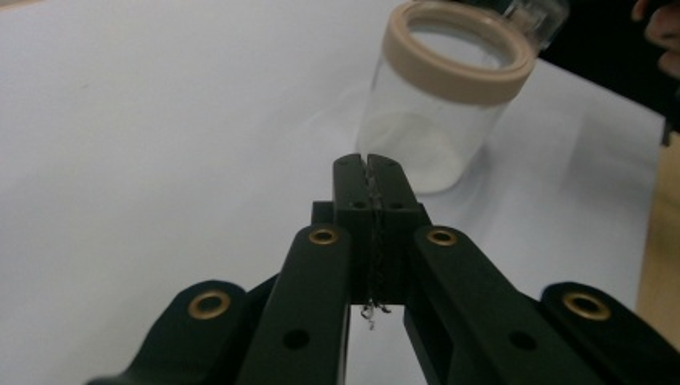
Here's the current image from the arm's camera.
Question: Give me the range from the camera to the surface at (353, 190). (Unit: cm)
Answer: 9.8

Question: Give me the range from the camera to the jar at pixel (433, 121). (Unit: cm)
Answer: 18.7

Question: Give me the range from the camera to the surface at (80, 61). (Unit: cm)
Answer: 27.0

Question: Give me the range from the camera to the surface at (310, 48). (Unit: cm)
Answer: 32.9

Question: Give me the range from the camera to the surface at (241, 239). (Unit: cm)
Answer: 19.6

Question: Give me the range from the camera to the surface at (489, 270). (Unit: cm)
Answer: 6.7

